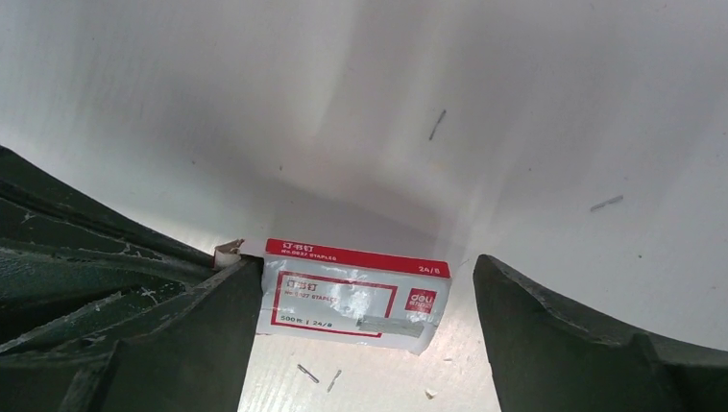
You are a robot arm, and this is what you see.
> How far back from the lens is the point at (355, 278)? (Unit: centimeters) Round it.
14
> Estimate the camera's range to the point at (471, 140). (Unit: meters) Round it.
0.16
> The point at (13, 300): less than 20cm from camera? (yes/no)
Yes
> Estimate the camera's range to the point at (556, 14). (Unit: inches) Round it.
6
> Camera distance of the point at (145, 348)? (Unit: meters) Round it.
0.07
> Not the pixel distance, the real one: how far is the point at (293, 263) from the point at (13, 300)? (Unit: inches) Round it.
3
